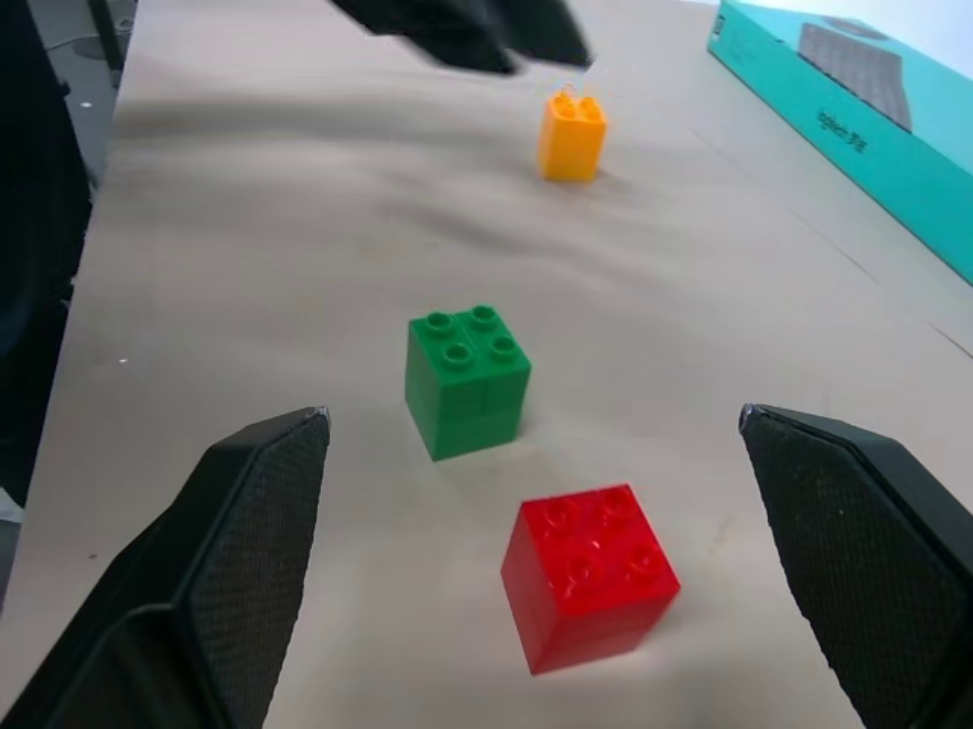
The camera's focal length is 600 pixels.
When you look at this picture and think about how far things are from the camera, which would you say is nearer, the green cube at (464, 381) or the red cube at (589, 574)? the red cube
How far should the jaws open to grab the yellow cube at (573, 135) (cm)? 3.7 centimetres
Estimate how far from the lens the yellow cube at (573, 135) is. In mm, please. 325 millimetres
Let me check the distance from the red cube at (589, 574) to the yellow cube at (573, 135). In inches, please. 10.1 inches
